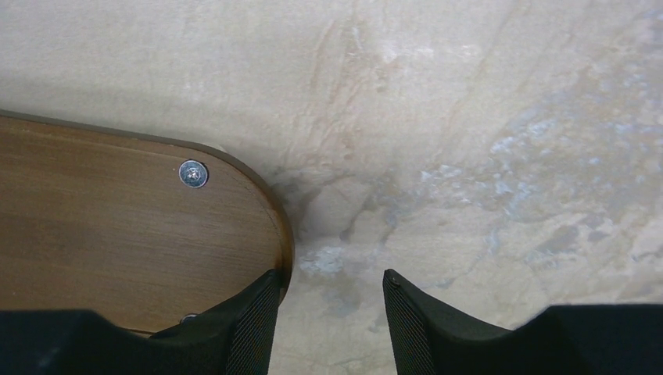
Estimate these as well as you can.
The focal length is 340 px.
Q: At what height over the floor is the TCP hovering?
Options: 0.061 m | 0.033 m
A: 0.033 m
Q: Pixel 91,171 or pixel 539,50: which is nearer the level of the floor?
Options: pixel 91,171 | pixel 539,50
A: pixel 539,50
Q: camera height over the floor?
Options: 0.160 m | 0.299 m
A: 0.160 m
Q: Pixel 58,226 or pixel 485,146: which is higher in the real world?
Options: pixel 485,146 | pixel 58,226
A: pixel 58,226
